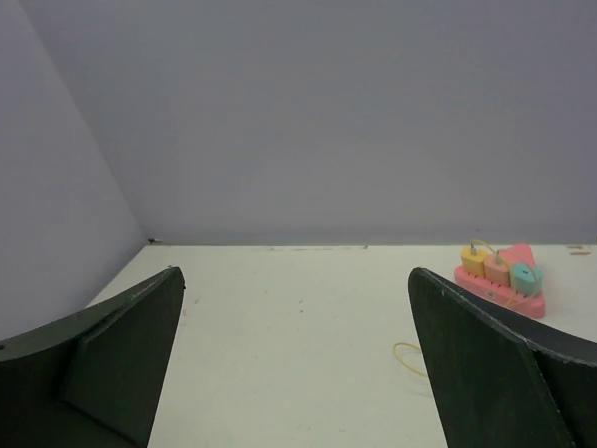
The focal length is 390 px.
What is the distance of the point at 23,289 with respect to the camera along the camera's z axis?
0.85 metres

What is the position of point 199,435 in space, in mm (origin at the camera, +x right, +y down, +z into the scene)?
(-151, 322, 590)

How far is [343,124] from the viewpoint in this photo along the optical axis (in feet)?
2.55

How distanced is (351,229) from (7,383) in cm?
87.0

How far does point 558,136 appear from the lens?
2.175 ft

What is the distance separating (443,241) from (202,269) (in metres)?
0.56

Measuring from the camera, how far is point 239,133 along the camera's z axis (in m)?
0.87

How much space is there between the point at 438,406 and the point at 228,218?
0.94 m

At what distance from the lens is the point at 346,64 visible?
0.71 meters

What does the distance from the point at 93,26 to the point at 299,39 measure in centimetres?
46.1

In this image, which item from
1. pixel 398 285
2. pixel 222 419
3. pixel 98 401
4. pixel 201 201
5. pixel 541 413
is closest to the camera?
pixel 541 413

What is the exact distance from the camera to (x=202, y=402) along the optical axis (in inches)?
25.10

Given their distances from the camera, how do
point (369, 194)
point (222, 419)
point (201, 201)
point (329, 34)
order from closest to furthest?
point (222, 419)
point (329, 34)
point (369, 194)
point (201, 201)

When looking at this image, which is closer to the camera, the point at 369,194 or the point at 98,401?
the point at 98,401

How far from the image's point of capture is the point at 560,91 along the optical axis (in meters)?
0.63

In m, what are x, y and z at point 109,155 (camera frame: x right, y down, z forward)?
(-0.503, -0.182, 1.043)

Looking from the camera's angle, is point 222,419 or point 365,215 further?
point 365,215

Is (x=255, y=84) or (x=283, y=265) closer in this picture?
(x=255, y=84)

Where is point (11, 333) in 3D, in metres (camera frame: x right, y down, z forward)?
(-0.615, 0.234, 0.828)

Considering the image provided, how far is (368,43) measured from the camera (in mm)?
679

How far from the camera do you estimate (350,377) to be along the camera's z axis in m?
0.61

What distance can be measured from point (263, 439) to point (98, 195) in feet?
2.56

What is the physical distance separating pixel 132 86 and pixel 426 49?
634 mm
